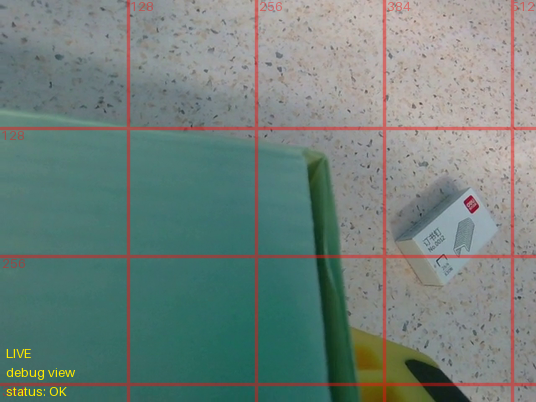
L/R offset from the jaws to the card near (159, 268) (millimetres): left: 20
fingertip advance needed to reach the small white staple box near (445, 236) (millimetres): 82
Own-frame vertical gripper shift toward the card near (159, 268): up
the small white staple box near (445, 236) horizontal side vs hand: right
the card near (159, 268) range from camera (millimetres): 55
